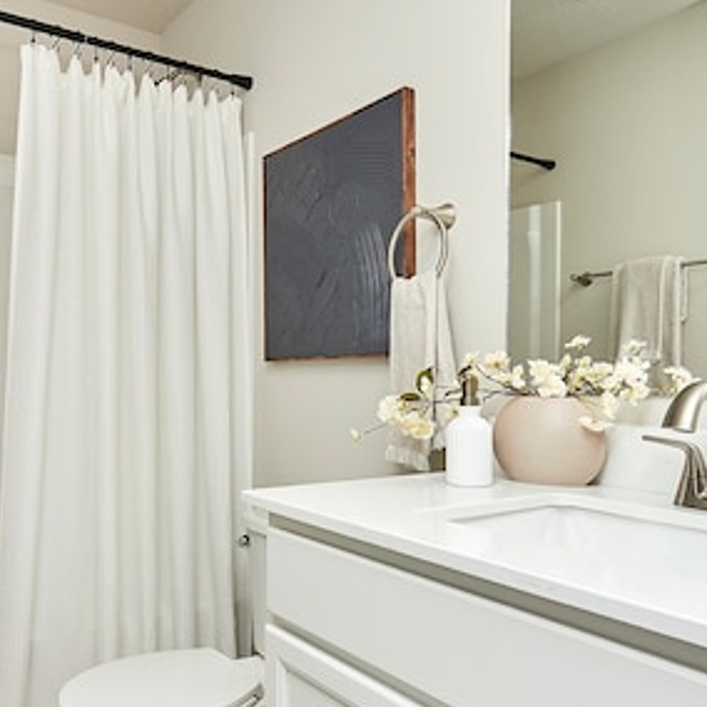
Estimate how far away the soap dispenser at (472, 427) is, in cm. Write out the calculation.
Endpoints: (470, 366), (470, 488)
Actual size ≈ 21.2 cm
Size in the image = 488 - 366 = 122 px
Focal length ≈ 710 px
Depth = focal length * actual size / size in the image = 710 * 21.2 / 122 = 123.4 cm
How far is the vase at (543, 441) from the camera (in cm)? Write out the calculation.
Endpoints: (493, 441), (607, 441)
Actual size ≈ 19.7 cm
Size in the image = 607 - 493 = 114 px
Depth = focal length * actual size / size in the image = 710 * 19.7 / 114 = 122.7 cm
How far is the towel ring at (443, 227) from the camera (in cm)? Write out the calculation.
Endpoints: (438, 204), (438, 275)
Actual size ≈ 15.2 cm
Size in the image = 275 - 204 = 71 px
Depth = focal length * actual size / size in the image = 710 * 15.2 / 71 = 152.0 cm
